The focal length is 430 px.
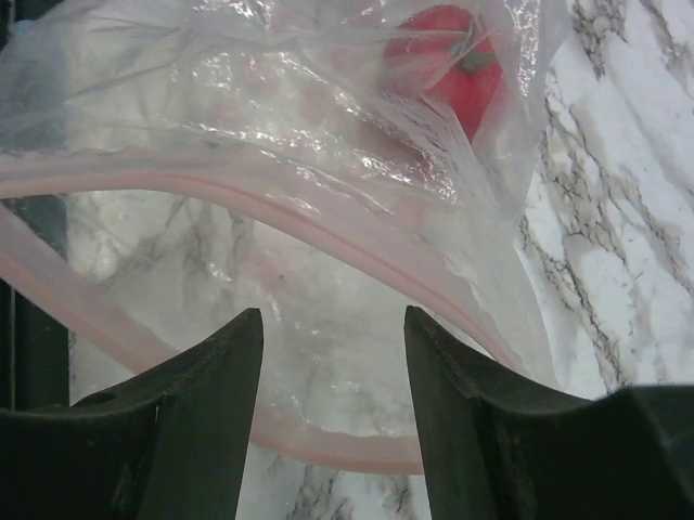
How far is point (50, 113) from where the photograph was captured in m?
0.224

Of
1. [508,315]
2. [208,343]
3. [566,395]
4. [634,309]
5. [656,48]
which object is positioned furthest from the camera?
[656,48]

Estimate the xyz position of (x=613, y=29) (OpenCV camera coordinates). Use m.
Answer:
(0.224, -0.198, 0.358)

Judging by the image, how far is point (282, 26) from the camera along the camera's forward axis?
0.271m

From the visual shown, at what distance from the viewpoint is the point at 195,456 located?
0.278 feet

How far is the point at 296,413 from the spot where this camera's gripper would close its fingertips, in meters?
0.099

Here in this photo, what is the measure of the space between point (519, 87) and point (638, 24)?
0.518 ft

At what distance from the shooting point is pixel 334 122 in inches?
10.20

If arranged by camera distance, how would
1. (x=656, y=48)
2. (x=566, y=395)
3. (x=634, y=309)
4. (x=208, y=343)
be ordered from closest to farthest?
1. (x=566, y=395)
2. (x=208, y=343)
3. (x=634, y=309)
4. (x=656, y=48)

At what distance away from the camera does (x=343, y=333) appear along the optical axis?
241 mm

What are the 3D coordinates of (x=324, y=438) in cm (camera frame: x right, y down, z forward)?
(-1.3, 9.2, 22.3)

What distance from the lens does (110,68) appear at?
23.7cm

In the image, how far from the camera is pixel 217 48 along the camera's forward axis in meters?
0.255

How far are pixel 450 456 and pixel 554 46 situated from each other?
0.355 meters

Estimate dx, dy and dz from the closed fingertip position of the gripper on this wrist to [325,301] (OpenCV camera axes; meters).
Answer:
(-0.008, 0.003, 0.093)

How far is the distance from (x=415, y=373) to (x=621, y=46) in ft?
1.250

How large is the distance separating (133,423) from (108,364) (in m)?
0.170

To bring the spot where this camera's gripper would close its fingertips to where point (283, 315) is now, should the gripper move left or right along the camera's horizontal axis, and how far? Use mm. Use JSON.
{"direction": "left", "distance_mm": 30}

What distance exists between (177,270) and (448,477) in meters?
0.181

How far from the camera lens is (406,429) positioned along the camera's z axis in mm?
239

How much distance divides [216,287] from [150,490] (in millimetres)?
168

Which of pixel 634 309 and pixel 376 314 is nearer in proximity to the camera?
pixel 376 314

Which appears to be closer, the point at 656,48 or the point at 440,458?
the point at 440,458

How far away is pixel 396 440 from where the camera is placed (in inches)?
9.19

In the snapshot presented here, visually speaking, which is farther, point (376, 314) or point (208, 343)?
point (376, 314)

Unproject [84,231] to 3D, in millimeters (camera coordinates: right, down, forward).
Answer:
(-136, -16, 216)

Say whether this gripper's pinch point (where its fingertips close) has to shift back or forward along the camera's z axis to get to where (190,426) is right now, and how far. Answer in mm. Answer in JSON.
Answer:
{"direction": "back", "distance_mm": 67}
